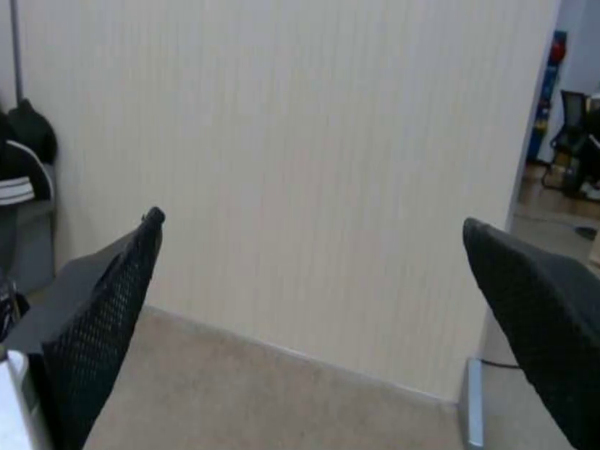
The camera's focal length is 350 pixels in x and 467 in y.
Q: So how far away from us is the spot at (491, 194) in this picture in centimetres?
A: ~75.4 centimeters.
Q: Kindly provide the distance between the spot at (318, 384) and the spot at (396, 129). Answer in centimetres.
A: ~46.9 centimeters.
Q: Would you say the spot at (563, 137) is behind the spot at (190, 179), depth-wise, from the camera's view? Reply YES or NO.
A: YES.
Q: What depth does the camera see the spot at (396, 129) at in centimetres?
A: ~77.2 centimeters.
